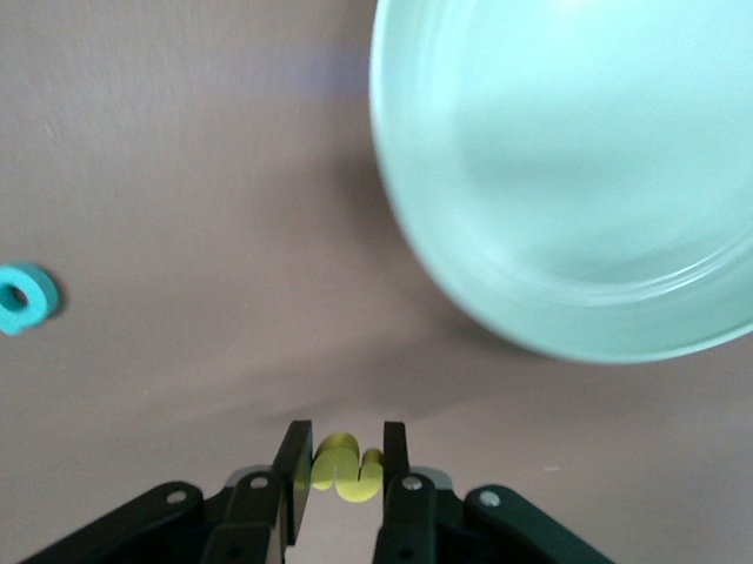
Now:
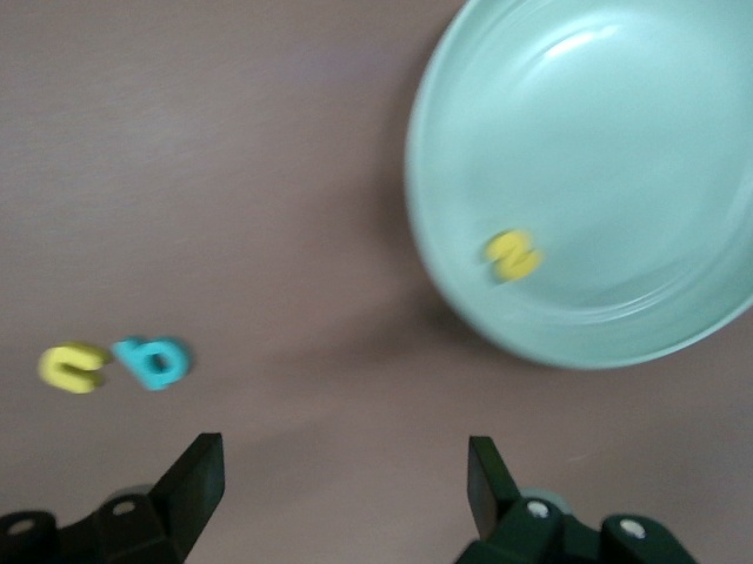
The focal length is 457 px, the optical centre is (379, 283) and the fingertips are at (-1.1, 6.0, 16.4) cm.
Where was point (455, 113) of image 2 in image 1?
out of view
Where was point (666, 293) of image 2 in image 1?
[694, 276]
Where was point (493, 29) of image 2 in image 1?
out of view
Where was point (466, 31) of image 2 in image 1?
out of view
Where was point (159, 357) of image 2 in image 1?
[16, 290]
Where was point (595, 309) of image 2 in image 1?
[603, 287]
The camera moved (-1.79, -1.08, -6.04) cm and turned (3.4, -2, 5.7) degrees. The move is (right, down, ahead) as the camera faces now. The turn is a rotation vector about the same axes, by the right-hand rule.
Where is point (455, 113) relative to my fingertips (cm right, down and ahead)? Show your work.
Match in image 1: out of view, so can't triangulate
Depth ≈ 20.4 cm
Right of the camera = (x - centre x) · depth / focal length = (455 - 379) · 20.4 / 457 = 3.4 cm
Down from the camera = (y - centre y) · depth / focal length = (113 - 283) · 20.4 / 457 = -7.6 cm
Offset = (right, down, depth) - fingertips = (3.4, -7.6, 20.4) - (-1.1, 6.0, 16.4) = (4.5, -13.6, 4.0) cm
Would closing now pinch that exact spot? no
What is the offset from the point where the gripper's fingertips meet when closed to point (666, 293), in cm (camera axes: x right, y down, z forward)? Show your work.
Match in image 1: (694, 276)
Lens distortion: small
Corrected for the turn = (694, 276) rotated by (-3.4, 2, -5.7) degrees = (717, 270)
Disparity in x = 717 - 666 = 51 px
Pixels from centre = 717 - 379 = 338 px
Depth = (focal length · move right - pixels from centre · move ahead) / disparity = (457 · (-1.79) - 338 · (-6.04)) / 51 = (-818.03 - (-2041.52)) / 51 = 1223.49 / 51 = 24.0 cm
Right of the camera ≈ 15.3 cm
Down from the camera ≈ 0.5 cm
Offset = (right, down, depth) - fingertips = (15.3, 0.5, 24.0) - (-1.1, 6.0, 16.4) = (16.4, -5.5, 7.6) cm
Would closing now pinch that exact spot? no
